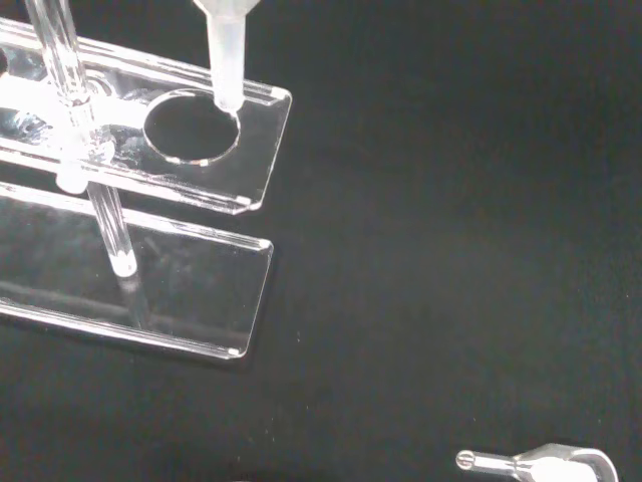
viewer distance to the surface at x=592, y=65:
62.9cm.
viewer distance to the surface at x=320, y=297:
45.8cm.
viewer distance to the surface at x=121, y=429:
39.2cm.
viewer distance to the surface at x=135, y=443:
38.9cm.
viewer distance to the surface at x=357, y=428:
41.2cm.
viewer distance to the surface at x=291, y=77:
56.6cm.
